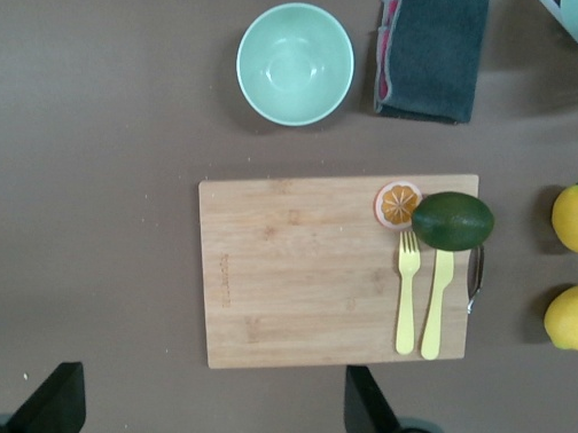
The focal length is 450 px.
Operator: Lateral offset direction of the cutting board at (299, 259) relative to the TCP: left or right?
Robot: right
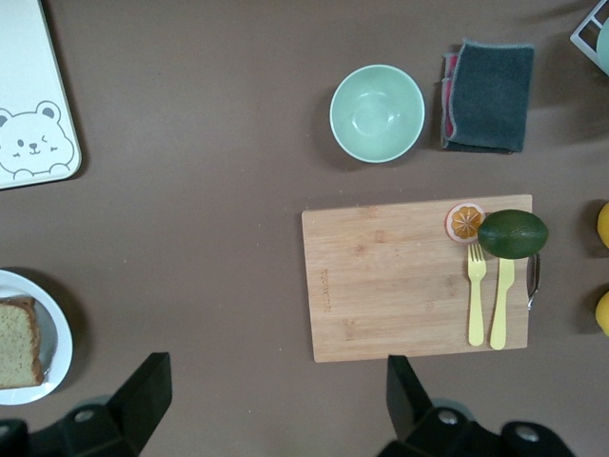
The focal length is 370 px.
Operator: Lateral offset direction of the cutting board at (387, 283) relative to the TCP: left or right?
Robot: right
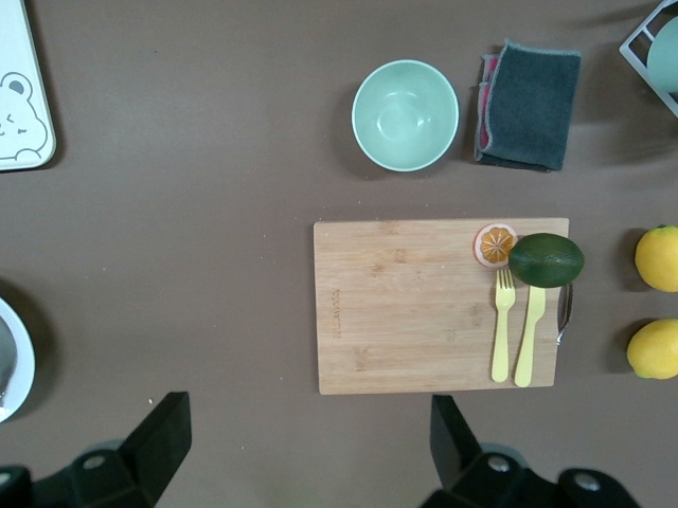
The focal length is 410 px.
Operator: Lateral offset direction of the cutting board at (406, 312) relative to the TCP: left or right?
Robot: right
